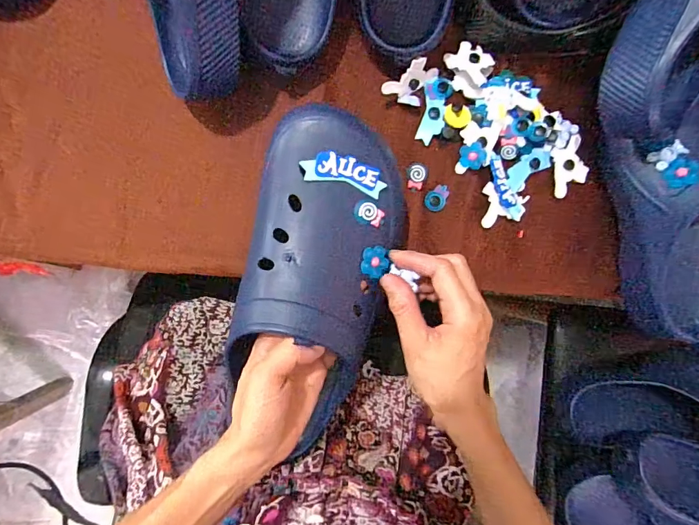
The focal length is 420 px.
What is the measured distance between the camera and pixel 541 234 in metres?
0.41

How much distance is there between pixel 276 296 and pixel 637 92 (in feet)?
1.00

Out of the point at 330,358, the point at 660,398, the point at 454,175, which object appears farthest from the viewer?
the point at 660,398

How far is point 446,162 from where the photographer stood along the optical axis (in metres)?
0.40

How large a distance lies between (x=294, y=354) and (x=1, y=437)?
41.17 inches

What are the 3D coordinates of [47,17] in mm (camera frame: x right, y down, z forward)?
(-262, -212, 369)

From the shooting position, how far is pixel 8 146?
0.36m

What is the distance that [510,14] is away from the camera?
0.38 metres

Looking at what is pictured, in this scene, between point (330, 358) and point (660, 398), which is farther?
point (660, 398)

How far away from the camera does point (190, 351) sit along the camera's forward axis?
469 mm

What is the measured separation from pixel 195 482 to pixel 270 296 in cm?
13.9

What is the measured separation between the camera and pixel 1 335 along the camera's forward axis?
96.1cm

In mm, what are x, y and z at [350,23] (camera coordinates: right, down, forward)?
(1, -212, 376)

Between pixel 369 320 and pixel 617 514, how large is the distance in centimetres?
46.0

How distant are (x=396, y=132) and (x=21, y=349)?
3.381ft

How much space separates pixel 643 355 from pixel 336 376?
1.417 ft

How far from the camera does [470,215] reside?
0.40 meters

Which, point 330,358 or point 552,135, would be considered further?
point 552,135

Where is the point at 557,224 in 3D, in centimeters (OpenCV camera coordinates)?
(20.3, -3.7, 41.3)

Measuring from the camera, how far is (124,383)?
0.49 m

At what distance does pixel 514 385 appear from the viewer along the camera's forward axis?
108.4 cm

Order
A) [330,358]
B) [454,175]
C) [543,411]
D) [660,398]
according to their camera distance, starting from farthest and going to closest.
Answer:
1. [543,411]
2. [660,398]
3. [454,175]
4. [330,358]

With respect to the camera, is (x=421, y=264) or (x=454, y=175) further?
(x=454, y=175)
